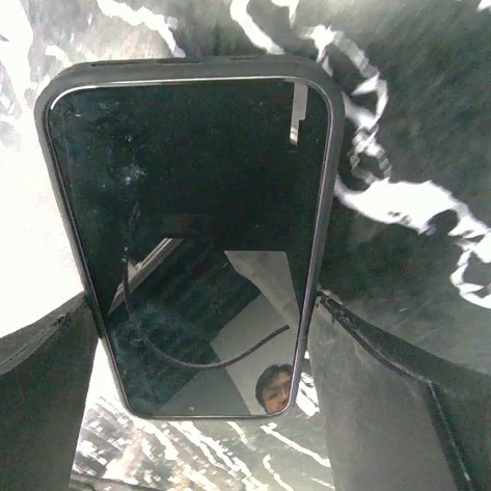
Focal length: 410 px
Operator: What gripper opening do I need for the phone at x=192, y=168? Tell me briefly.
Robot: The breadth of the phone at x=192, y=168 is about 0.075m.
